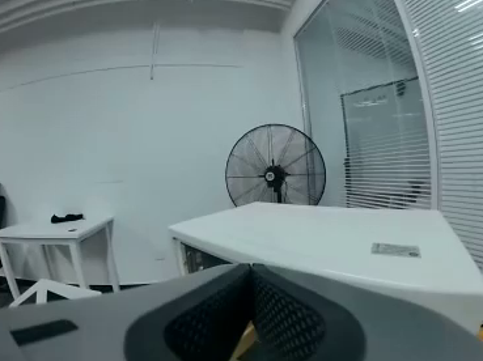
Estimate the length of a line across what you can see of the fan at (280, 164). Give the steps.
Real span ≈ 74.1 cm
Endpoints: (226, 165), (323, 164)
Apparent span = sqrt((323 - 226)^2 + (165 - 164)^2) = 97 px
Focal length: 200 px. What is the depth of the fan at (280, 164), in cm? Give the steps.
Distance = focal length * real span / apparent span = 200 * 74.1 / 97 = 152.8 cm
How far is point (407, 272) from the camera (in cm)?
13.2
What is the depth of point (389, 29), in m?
0.785
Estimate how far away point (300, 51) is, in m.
1.670
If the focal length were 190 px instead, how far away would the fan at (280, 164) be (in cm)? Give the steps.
Distance = focal length * real span / apparent span = 190 * 74.1 / 97 = 145.1 cm
